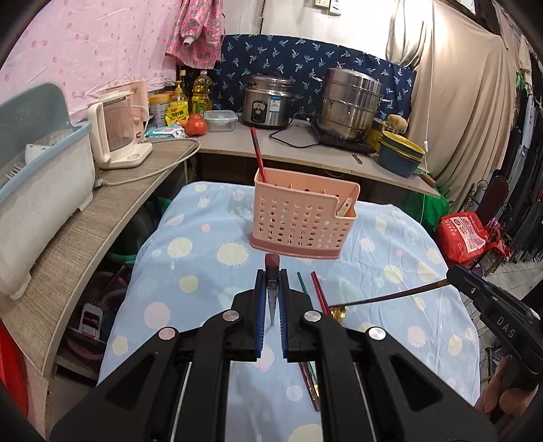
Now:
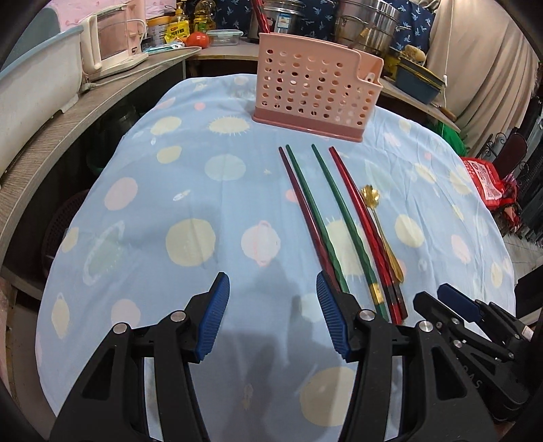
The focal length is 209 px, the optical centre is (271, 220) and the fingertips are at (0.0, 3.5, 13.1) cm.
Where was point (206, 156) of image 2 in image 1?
[218, 288]
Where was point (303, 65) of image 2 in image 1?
[290, 210]
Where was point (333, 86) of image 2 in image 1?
[314, 224]
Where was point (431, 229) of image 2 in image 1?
[390, 327]
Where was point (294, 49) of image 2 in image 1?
[283, 197]
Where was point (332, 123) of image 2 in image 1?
[314, 249]
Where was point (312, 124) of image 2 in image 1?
[298, 250]
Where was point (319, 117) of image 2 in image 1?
[304, 246]
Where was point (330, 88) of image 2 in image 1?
[312, 226]
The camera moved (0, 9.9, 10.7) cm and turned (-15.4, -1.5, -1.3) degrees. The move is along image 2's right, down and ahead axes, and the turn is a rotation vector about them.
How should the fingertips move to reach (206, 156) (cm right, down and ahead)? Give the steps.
Match in image 1: (218, 288)
Lens distortion: too large to triangulate
Depth ~ 24.5 cm
Right of the camera ~ -8.2 cm
Down from the camera ~ -8.1 cm
Offset = (right, down, depth) - fingertips = (-8.2, -8.1, 24.5) - (0.0, 3.5, 13.1) = (-8.2, -11.6, 11.4) cm
Would the fingertips close on that exact spot? no
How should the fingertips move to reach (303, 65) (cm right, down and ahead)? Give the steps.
Match in image 1: (290, 210)
Lens distortion: too large to triangulate
Depth ~ 22.1 cm
Right of the camera ~ 4.2 cm
Down from the camera ~ -20.7 cm
Offset = (right, down, depth) - fingertips = (4.2, -20.7, 22.1) - (0.0, 3.5, 13.1) = (4.2, -24.2, 9.0) cm
Would the fingertips close on that exact spot? no
